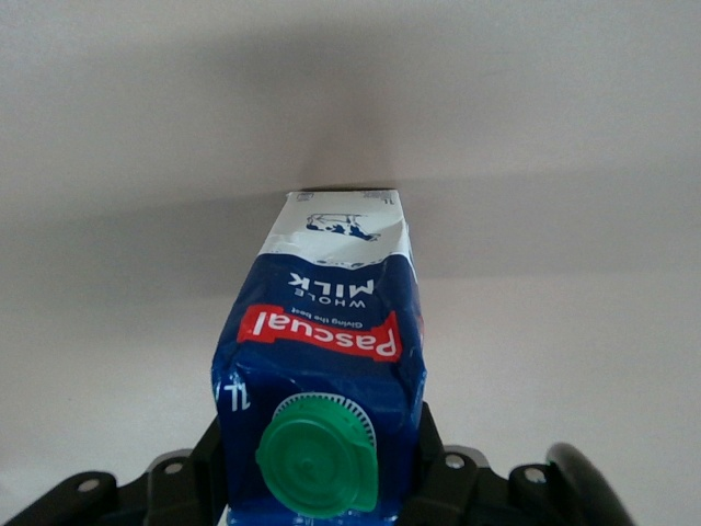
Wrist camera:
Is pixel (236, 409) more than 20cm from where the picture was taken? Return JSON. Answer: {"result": false}
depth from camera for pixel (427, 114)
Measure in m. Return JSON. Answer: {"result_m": 0.260}
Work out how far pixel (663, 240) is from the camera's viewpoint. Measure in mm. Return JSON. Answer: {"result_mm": 290}
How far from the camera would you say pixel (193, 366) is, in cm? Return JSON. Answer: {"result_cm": 40.4}
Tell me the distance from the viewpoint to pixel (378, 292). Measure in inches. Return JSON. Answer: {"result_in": 6.3}
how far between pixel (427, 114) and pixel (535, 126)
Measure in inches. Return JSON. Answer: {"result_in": 2.6}
